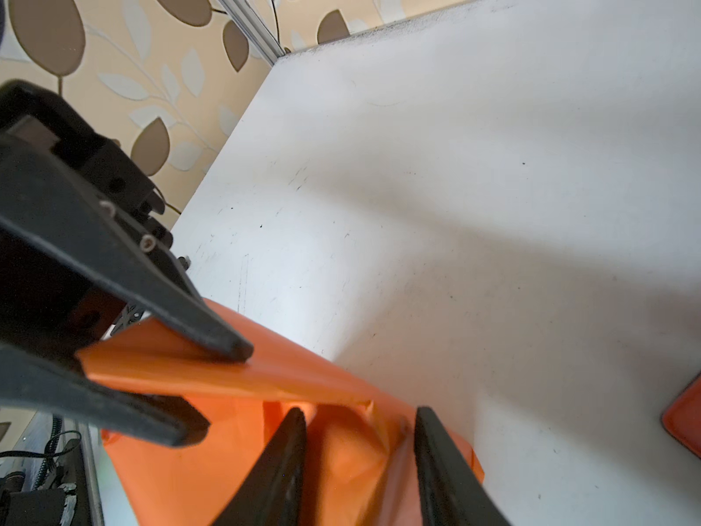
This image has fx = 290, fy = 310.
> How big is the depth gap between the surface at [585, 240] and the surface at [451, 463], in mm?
117 millimetres.
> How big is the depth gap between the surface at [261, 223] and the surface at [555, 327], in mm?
238 millimetres.
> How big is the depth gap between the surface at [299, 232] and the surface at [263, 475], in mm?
292 millimetres.
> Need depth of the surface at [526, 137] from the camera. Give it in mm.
237 millimetres.
